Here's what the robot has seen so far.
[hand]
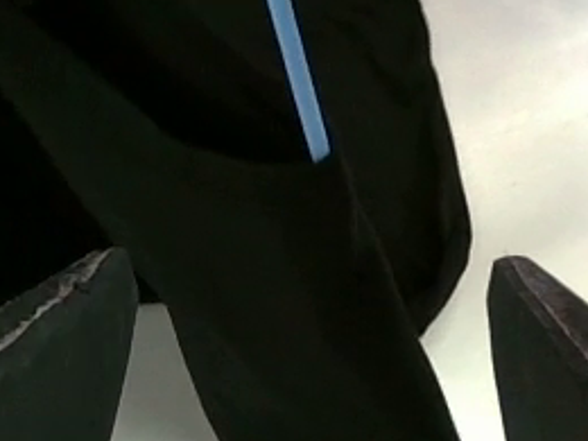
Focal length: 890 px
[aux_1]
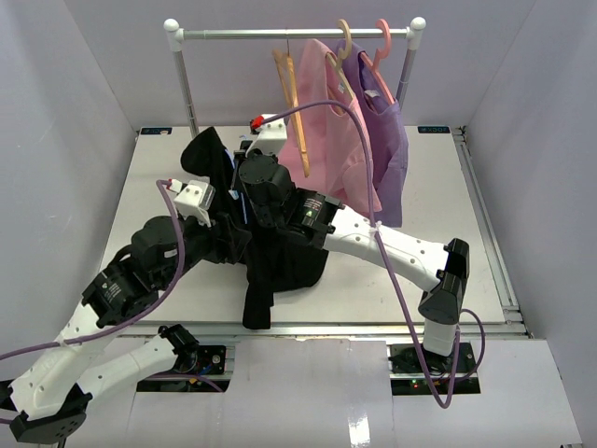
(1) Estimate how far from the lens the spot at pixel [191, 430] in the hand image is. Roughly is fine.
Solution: 0.44 metres.
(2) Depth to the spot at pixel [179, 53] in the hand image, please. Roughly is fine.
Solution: 0.19 metres.
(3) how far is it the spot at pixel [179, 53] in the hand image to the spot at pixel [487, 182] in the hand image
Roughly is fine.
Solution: 0.34 metres.
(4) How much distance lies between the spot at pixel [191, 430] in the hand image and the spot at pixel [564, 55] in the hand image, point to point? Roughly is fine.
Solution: 0.32 metres.
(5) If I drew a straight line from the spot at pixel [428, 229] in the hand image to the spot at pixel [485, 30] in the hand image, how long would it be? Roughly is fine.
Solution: 0.14 metres.
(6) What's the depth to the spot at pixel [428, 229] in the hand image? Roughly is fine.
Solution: 0.48 metres.
